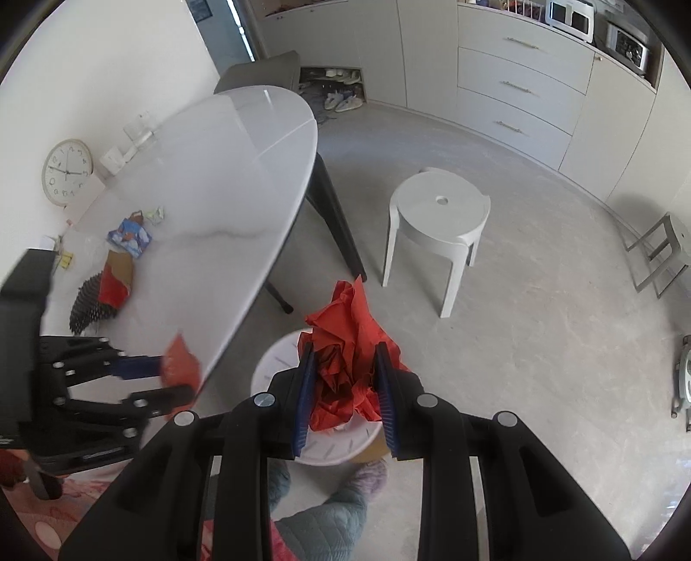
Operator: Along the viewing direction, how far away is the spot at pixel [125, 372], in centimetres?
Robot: I'd estimate 14.4 centimetres.
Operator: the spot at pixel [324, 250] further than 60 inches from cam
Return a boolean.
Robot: false
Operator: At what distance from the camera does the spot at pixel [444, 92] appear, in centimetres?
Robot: About 134.9 centimetres.
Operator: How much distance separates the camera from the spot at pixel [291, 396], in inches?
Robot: I'd say 3.1 inches.
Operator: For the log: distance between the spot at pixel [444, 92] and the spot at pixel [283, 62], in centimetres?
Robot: Looks like 130.2 centimetres.
